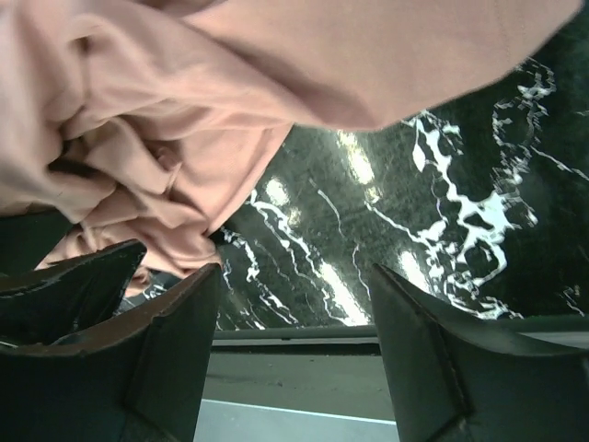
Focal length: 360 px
- the spot at pixel (x=100, y=312)-the spot at pixel (x=265, y=242) closer to camera: the spot at pixel (x=100, y=312)
- distance camera to the spot at pixel (x=319, y=197): 24.5 cm
- the spot at pixel (x=365, y=122) camera distance: 17.8 cm
- the spot at pixel (x=398, y=126) z distance from camera: 19.6 cm
- line length the spot at pixel (x=365, y=122) to the spot at pixel (x=76, y=20): 14.8 cm
- the spot at pixel (x=76, y=20) depth: 17.1 cm
